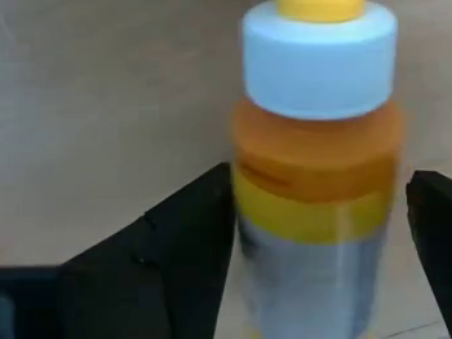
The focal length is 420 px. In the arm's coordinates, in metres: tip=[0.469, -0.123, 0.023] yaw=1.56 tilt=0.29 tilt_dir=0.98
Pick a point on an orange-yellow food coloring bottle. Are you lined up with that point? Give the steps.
Orange-yellow food coloring bottle: pixel (314, 144)
Going straight down, the gripper lands at: (324, 182)
Offset right in the image ≈ -0.009 m
Offset up in the image ≈ 0.026 m
Image right, in the arm's axes = (cos(yaw), sin(yaw)) = (cos(1.56), sin(1.56)) = (0.011, 1.000)
Image up, in the arm's axes = (-sin(yaw), cos(yaw)) = (-1.000, 0.011)
Move = offset right × image right + offset up × image up = -0.009 × (0.011, 1.000) + 0.026 × (-1.000, 0.011) = (-0.026, -0.009) m
New position = tip + move = (0.469, -0.123) + (-0.026, -0.009) = (0.443, -0.132) m
Distance to move = √((-0.026)² + (-0.009)²) = 0.028 m
Lined up (within 0.02 m)? 0.028 ≥ 0.02, so no
